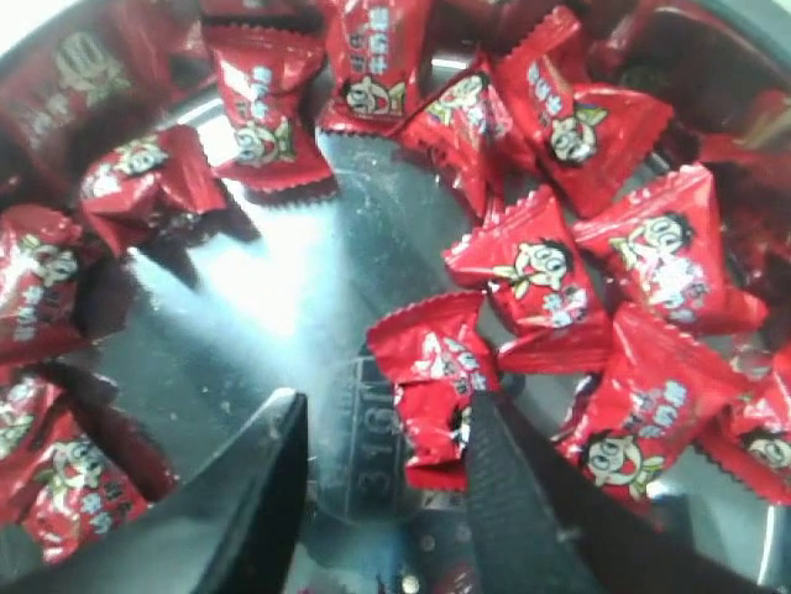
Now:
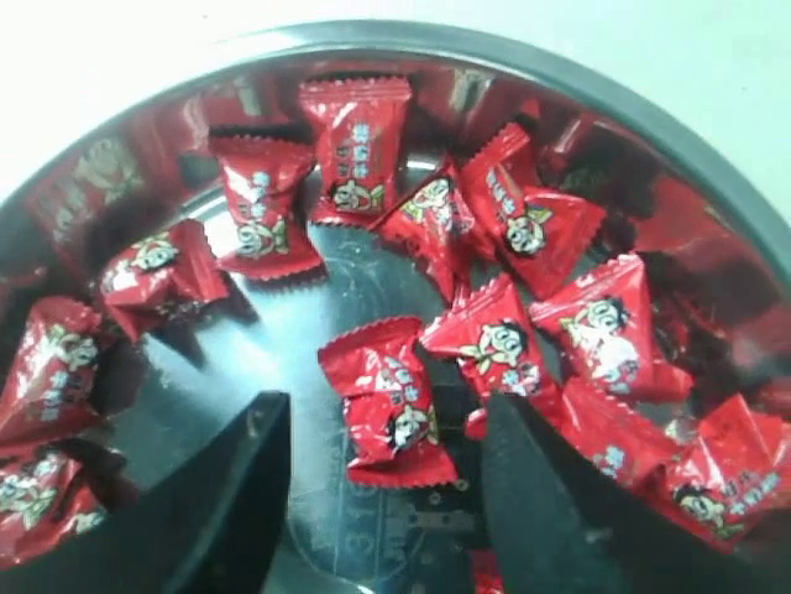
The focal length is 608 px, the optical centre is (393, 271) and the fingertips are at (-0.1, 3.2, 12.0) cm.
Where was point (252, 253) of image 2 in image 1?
[253, 160]
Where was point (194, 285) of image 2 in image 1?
[186, 194]
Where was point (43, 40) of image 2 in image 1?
out of view
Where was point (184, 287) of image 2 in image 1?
[175, 197]
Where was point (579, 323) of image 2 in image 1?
[633, 242]
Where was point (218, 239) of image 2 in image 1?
[214, 146]
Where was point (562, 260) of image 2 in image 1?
[616, 170]
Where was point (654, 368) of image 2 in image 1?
[725, 292]
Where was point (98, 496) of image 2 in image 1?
[81, 425]
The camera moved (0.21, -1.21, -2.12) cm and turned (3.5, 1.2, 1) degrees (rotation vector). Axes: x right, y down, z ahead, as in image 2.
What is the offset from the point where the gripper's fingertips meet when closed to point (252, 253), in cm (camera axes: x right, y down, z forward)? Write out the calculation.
Same point in image 1: (253, 160)
Lens distortion: small
Without the rotation = (253, 160) rotated by (-3.5, -1.2, -1) degrees = (239, 200)
Shift in y = 200 − 253 = -53 px
Pixels from centre = 200 − 271 = -71 px
Depth = (focal length × move down − pixels from centre × move ahead) / shift = (608 × (-1.21) − (-71) × (-2.12)) / (-53) = (-735.68 − 150.52) / (-53) = -886.2 / (-53) = 16.7 cm
Right of the camera = (x − centre x) × depth / focal length = (252 − 393) × 16.7 / 608 = -3.9 cm
Down from the camera = (y − centre y) × depth / focal length = (253 − 271) × 16.7 / 608 = -0.5 cm
From the fingertips = (right, down, depth) − fingertips = (-3.9, -0.5, 16.7) − (-0.1, 3.2, 12.0) = (-3.8, -3.7, 4.7) cm
Between the fingers? no
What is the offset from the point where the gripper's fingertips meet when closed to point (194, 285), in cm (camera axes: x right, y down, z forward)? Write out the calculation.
Same point in image 1: (186, 194)
Lens distortion: small
Without the rotation = (186, 194) rotated by (-3.5, -1.2, -1) degrees = (172, 235)
Shift in y = 235 − 285 = -50 px
Pixels from centre = 235 − 271 = -36 px
Depth = (focal length × move down − pixels from centre × move ahead) / shift = (608 × (-1.21) − (-36) × (-2.12)) / (-50) = (-735.68 − 76.32) / (-50) = -812 / (-50) = 16.2 cm
Right of the camera = (x − centre x) × depth / focal length = (194 − 393) × 16.2 / 608 = -5.3 cm
Down from the camera = (y − centre y) × depth / focal length = (285 − 271) × 16.2 / 608 = 0.4 cm
From the fingertips = (right, down, depth) − fingertips = (-5.3, 0.4, 16.2) − (-0.1, 3.2, 12.0) = (-5.2, -2.8, 4.2) cm
Between the fingers? no
